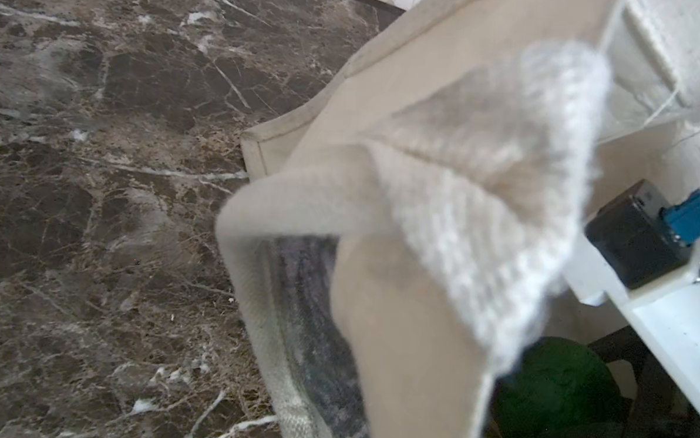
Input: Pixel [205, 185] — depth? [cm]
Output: Roughly 29.8 cm.
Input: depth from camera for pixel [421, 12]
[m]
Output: That's 0.086 m.
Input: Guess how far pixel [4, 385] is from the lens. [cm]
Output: That's 23.1 cm.
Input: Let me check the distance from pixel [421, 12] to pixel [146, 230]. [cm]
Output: ~24.2 cm
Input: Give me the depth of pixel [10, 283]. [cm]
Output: I'd estimate 24.6 cm.
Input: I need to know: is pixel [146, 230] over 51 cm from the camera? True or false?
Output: False.
